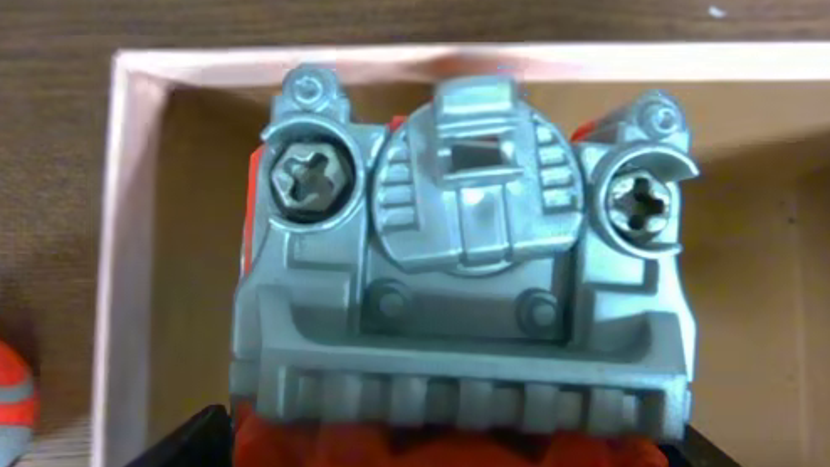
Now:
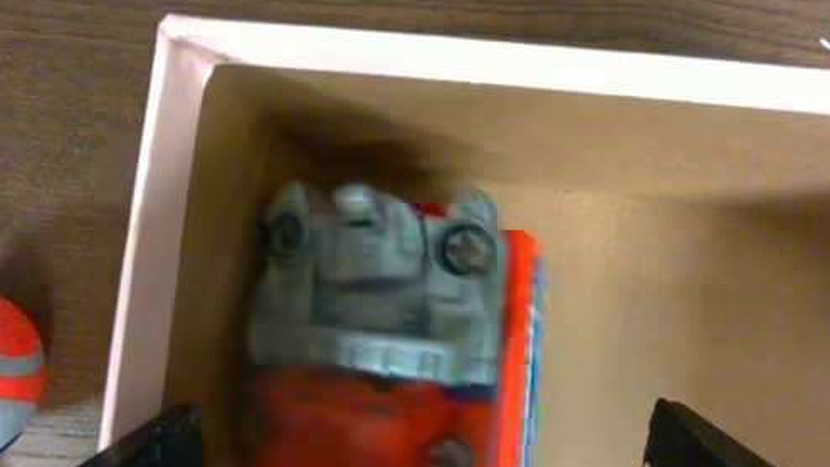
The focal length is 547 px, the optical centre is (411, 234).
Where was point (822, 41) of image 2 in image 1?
[712, 9]
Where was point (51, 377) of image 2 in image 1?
[42, 403]
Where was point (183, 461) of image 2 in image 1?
on the gripper
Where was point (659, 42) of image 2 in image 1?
[564, 29]
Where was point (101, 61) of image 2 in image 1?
[58, 108]
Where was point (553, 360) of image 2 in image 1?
hidden
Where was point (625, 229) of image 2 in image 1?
hidden
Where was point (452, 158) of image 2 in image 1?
hidden
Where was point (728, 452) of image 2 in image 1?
on the gripper
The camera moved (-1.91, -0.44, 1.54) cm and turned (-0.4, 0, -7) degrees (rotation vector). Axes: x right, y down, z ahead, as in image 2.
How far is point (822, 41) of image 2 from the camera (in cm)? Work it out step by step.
Match in image 1: (712, 9)
Lens distortion: small
Without the rotation = (712, 9) rotated by (0.4, 0, 7) degrees = (738, 43)
Shift in x = 738 − 822 = -84 px
Pixels from centre = 738 − 411 = 327 px
Depth = (focal length × move right − pixels from centre × move ahead) ÷ shift = (547 × (-1.91) − 327 × 1.54) ÷ (-84) = (-1044.77 − 503.58) ÷ (-84) = -1548.35 ÷ (-84) = 18.4 cm
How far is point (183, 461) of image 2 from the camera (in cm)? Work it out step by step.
Match in image 1: it moves with the camera, so can't triangulate
Estimated depth ≈ 9.1 cm
